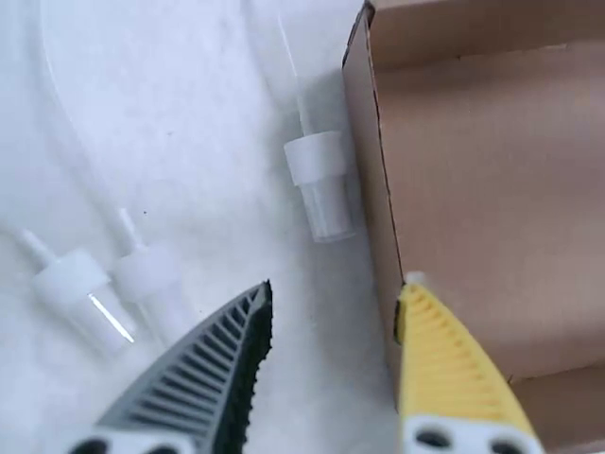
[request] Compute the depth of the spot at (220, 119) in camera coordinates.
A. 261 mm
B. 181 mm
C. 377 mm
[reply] B
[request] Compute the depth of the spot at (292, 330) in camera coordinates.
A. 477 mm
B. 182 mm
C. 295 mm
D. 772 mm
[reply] B
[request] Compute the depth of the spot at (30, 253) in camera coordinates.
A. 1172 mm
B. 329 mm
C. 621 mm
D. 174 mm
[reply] D
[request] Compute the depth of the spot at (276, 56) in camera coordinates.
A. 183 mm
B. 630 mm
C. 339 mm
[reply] A
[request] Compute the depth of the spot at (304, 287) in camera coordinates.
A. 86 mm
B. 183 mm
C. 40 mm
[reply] B
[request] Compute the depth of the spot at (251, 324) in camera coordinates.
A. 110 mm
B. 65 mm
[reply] A
